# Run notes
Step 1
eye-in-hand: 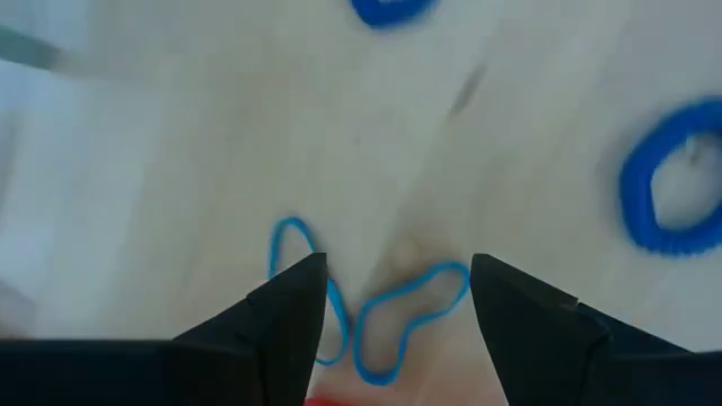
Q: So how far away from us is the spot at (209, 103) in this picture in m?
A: roughly 0.189 m
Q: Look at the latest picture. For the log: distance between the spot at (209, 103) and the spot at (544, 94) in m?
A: roughly 0.159 m
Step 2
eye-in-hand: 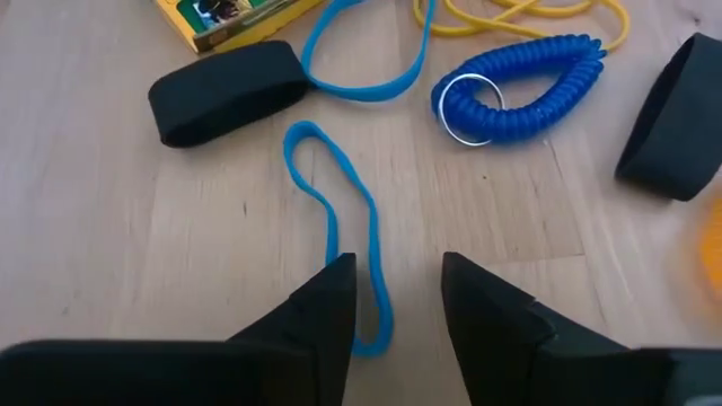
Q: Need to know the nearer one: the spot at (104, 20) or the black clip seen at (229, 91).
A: the black clip seen at (229, 91)
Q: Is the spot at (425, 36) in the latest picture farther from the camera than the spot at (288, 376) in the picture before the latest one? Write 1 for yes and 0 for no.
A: 1
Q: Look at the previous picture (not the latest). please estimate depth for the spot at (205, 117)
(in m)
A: roughly 0.190 m
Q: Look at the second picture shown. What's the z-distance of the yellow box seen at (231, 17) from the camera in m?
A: roughly 0.145 m
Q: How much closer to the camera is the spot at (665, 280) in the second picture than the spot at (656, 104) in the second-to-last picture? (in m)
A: 0.033 m
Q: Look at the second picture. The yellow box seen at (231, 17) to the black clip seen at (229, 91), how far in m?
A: roughly 0.042 m
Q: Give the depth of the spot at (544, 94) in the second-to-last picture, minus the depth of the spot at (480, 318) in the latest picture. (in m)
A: 0.070 m
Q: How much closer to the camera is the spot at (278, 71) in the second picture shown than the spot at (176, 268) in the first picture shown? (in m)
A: 0.079 m
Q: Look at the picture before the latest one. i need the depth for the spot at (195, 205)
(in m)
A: roughly 0.199 m
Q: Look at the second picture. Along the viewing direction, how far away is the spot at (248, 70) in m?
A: roughly 0.128 m
